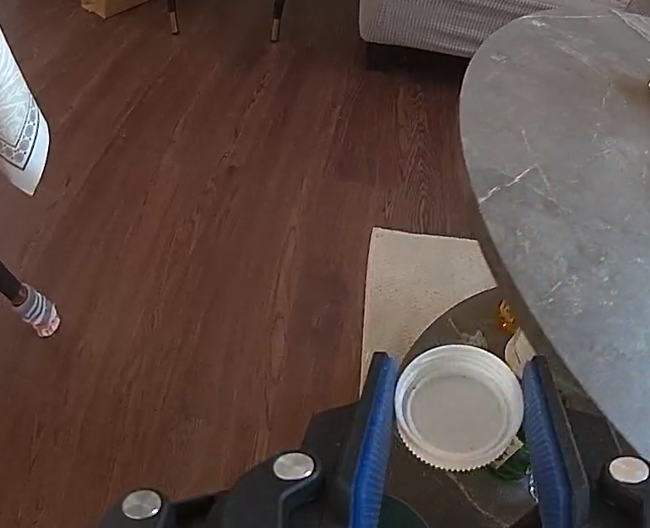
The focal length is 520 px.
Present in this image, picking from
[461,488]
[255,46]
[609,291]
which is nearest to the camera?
[609,291]

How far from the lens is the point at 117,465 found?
2.029 ft

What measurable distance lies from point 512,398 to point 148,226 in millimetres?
837

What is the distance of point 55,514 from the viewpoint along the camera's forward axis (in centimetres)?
56.6

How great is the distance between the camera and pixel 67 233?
85.4 cm

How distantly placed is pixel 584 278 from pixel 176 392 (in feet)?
2.054

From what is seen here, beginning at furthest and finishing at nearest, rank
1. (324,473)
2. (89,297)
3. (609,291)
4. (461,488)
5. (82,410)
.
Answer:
(89,297), (82,410), (461,488), (609,291), (324,473)

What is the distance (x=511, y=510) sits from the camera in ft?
1.538

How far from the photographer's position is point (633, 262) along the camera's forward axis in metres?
0.177

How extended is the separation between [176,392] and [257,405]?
0.379 ft

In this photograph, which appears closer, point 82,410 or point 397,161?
point 82,410

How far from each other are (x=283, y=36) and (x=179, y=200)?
64.2cm

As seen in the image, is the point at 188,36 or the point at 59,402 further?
the point at 188,36

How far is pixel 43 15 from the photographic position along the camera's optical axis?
4.623 feet

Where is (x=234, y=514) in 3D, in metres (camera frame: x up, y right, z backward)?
(-0.038, -0.016, -0.072)

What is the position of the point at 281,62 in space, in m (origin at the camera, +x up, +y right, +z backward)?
(0.487, -0.125, -1.217)

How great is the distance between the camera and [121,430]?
2.131 ft

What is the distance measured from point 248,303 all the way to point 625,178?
0.637 meters

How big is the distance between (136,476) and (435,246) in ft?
1.956

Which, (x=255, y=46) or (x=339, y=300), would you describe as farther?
(x=255, y=46)

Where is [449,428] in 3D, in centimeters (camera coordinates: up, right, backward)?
(-4.0, 2.8, -11.8)

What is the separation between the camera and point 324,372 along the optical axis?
71.7cm

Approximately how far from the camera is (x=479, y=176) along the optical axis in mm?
203
